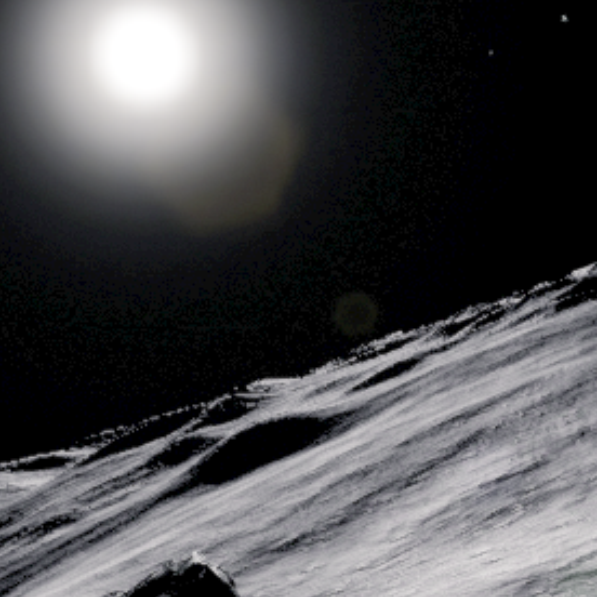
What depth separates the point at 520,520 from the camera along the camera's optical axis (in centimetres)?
4137

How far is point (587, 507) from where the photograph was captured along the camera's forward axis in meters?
38.0

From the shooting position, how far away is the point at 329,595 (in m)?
44.2

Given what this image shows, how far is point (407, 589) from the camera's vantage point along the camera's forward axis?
117 ft

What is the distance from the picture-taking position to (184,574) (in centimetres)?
5043

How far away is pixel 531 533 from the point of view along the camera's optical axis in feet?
122

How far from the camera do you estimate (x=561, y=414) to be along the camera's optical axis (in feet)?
223

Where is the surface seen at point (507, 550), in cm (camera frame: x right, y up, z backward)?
(1152, -1405, -3530)

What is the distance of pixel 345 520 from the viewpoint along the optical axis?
218 feet

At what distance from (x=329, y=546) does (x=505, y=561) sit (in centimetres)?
2919

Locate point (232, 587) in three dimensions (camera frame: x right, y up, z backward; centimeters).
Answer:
(-479, -2248, -5209)

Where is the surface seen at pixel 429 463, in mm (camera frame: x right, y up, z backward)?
(14666, -18716, -73283)

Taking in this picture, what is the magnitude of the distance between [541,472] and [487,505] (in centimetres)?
562

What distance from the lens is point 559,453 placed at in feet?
179
